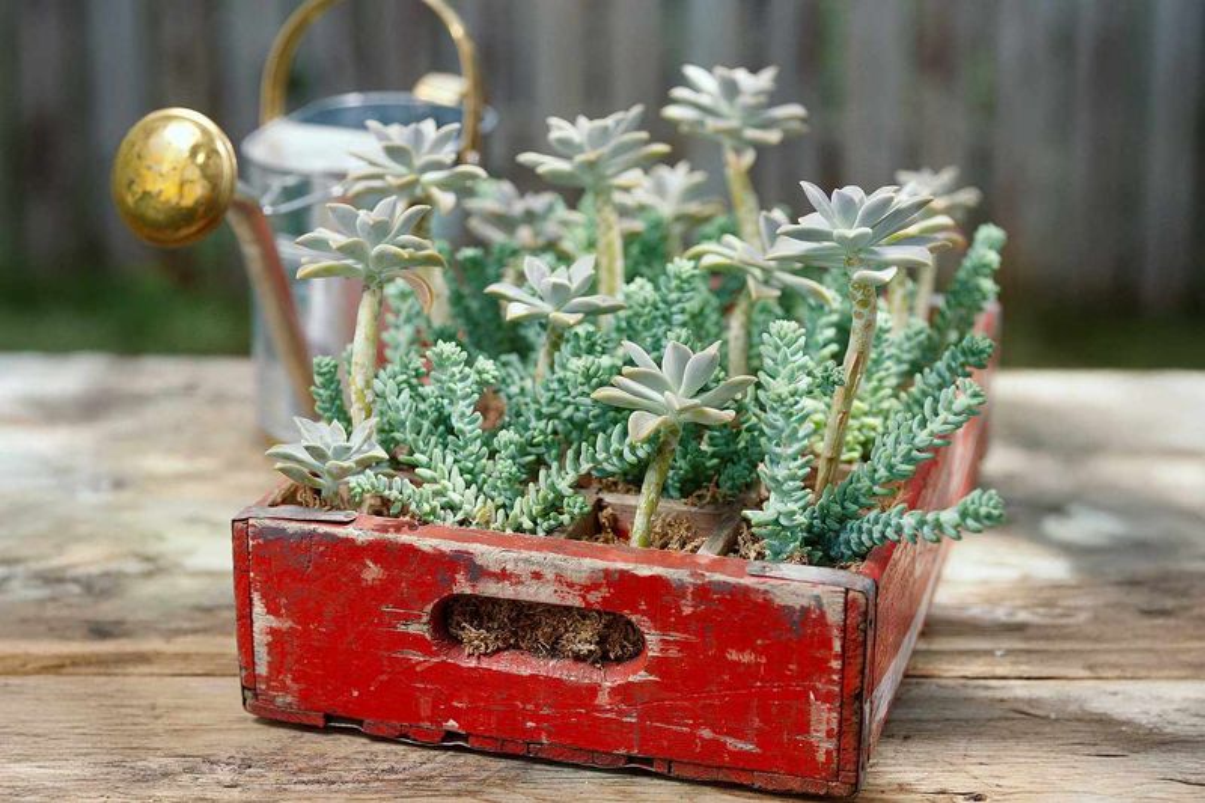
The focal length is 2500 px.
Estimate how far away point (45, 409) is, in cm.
172.5
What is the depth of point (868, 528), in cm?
115.4
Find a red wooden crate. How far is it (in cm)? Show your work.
Position in the image: (655, 707)
Edges: (240, 628), (909, 653)
Span in pixels = √((909 − 240)² + (653 − 628)²) = 669 px
Real span ≈ 31.4 cm
Distance from the camera = focal length × real span / span in pixels = 2500 × 31.4 / 669 = 117.3 cm
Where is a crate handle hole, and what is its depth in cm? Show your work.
Position in the image: (536, 630)
Edges: (433, 616), (643, 642)
Span in pixels = √((643 − 433)² + (642 − 616)²) = 212 px
Real span ≈ 10.2 cm
Distance from the camera = focal length × real span / span in pixels = 2500 × 10.2 / 212 = 120.3 cm
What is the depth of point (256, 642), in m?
1.218
